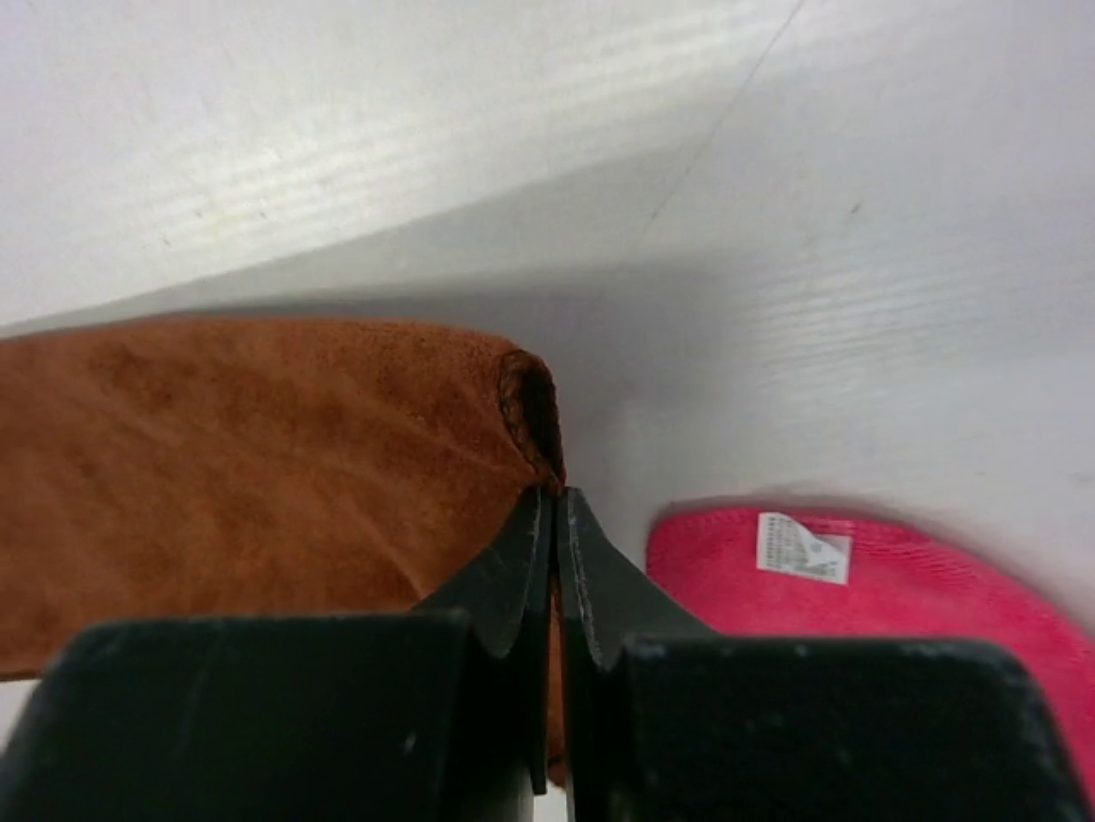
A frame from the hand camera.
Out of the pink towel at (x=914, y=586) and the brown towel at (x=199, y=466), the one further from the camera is the brown towel.
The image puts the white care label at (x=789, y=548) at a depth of nineteen centimetres.
